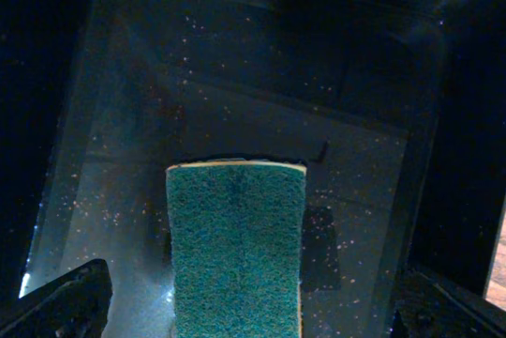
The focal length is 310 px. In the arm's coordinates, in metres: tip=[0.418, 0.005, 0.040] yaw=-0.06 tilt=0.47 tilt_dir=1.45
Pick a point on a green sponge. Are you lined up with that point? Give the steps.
Green sponge: pixel (235, 198)
Spot straight below the gripper: (248, 258)
Error right in the image: about -0.005 m
Error up in the image: about 0.023 m
Image right, in the arm's axes = (cos(yaw), sin(yaw)) = (cos(-0.06), sin(-0.06)) = (0.998, -0.060)
Image up, in the arm's axes = (-sin(yaw), cos(yaw)) = (0.060, 0.998)
Move = error right * image right + error up * image up = -0.005 * (0.998, -0.060) + 0.023 * (0.060, 0.998) = (-0.004, 0.023) m
Goal = tip + move = (0.418, 0.005) + (-0.004, 0.023) = (0.414, 0.028) m
Distance to move = sqrt((-0.004)^2 + 0.023^2) = 0.023 m
Lined up (within 0.02 m)? 0.023 >= 0.02, so no
